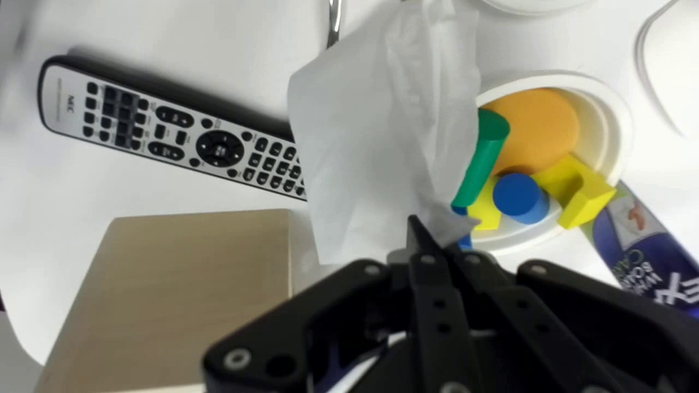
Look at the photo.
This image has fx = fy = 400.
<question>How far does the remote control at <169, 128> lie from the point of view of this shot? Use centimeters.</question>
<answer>24</answer>
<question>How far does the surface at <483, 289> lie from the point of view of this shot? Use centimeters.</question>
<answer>11</answer>
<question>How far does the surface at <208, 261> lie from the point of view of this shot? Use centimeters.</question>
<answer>28</answer>
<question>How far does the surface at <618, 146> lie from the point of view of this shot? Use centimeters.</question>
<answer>26</answer>
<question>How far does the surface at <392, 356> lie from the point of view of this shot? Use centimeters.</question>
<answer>9</answer>
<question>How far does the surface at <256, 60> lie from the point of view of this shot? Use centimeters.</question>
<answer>24</answer>
